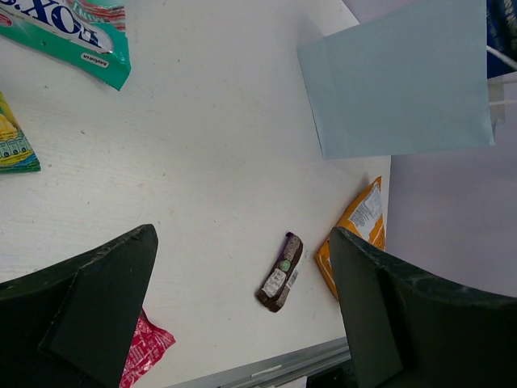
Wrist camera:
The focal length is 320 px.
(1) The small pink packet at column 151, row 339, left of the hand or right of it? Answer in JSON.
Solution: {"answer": "left"}
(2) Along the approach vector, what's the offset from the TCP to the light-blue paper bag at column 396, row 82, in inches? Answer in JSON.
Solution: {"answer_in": 13.5}
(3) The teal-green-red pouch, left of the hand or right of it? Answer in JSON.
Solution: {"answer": "left"}
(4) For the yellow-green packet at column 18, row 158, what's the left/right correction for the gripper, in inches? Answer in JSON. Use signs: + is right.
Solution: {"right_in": -7.1}
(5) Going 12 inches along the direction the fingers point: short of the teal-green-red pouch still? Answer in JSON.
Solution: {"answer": false}
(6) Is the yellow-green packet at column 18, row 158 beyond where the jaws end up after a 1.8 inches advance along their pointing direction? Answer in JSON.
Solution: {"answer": true}
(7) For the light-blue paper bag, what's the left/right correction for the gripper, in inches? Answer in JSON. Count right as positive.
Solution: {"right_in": 8.5}
